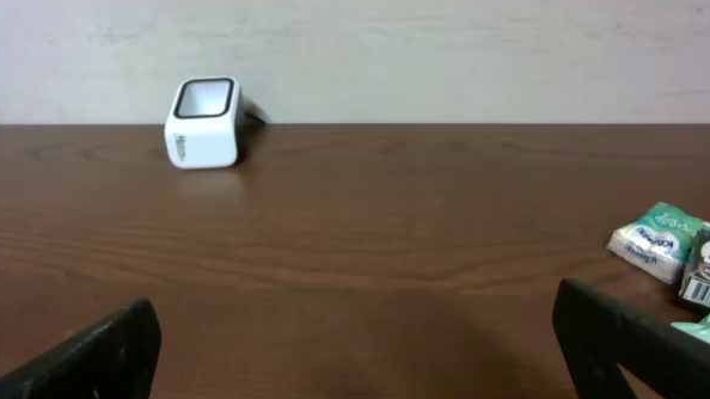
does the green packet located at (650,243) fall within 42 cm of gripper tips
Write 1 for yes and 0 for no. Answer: 1
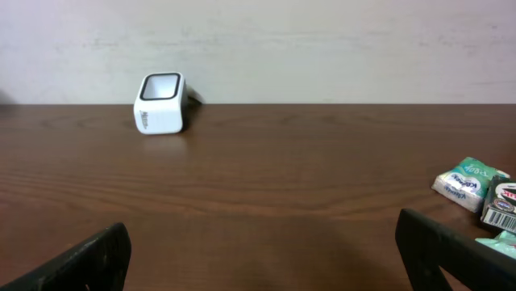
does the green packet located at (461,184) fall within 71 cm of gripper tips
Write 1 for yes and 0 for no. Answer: 1
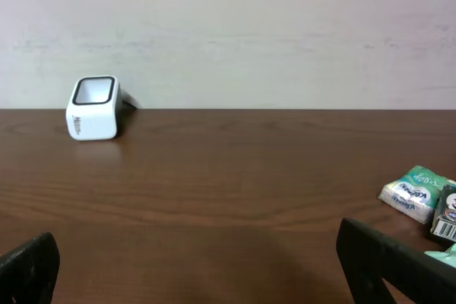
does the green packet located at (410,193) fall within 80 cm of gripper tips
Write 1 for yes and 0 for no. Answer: 1
